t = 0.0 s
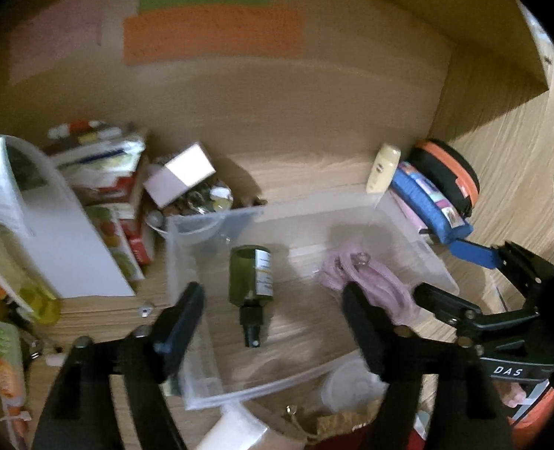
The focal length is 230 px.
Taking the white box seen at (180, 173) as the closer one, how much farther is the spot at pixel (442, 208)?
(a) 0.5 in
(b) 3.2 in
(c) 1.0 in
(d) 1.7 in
b
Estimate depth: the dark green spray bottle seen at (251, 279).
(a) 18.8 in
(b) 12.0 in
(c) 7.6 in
c
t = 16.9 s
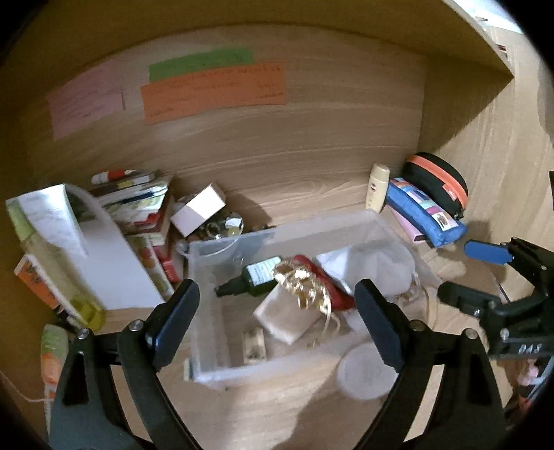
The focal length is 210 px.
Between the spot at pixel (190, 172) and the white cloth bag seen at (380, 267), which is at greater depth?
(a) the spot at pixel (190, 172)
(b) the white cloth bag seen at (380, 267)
a
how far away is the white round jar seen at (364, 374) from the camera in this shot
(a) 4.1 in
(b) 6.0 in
b
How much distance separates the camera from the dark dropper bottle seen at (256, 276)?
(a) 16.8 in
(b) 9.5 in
b
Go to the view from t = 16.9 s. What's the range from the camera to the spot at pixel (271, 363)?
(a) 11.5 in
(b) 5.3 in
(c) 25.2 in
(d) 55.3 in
b
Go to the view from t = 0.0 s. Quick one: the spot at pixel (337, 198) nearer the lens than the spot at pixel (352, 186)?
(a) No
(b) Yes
b
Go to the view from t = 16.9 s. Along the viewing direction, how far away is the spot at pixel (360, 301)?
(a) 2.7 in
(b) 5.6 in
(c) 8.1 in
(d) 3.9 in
d
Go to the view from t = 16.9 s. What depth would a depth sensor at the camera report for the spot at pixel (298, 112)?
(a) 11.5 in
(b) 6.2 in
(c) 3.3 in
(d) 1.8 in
a
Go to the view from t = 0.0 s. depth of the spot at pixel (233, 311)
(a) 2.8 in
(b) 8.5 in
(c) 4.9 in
b
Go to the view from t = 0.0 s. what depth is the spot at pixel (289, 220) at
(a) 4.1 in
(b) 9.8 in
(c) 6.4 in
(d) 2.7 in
b
